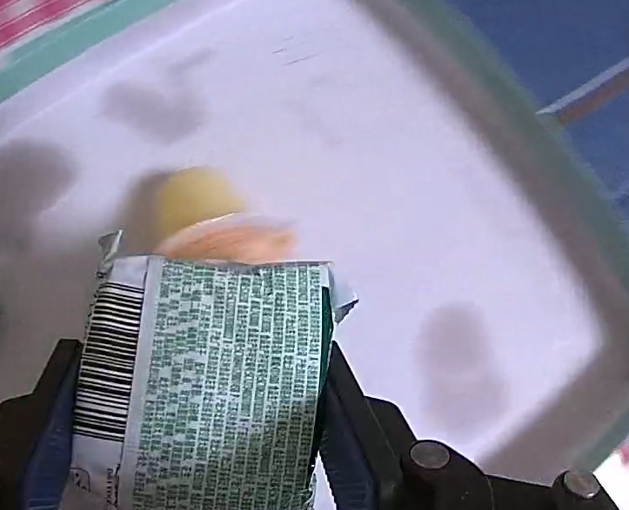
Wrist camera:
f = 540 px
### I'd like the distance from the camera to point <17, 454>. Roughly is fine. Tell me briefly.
69 millimetres or so.

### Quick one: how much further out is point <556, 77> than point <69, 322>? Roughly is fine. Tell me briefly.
42 millimetres, approximately.

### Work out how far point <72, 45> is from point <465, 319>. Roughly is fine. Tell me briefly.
They're about 177 millimetres apart.

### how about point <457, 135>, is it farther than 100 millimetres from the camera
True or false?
True.

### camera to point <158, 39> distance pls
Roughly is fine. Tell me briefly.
Roughly 202 millimetres.

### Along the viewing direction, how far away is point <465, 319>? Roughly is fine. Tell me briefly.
Close to 183 millimetres.

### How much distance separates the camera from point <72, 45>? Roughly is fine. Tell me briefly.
The depth is 177 millimetres.

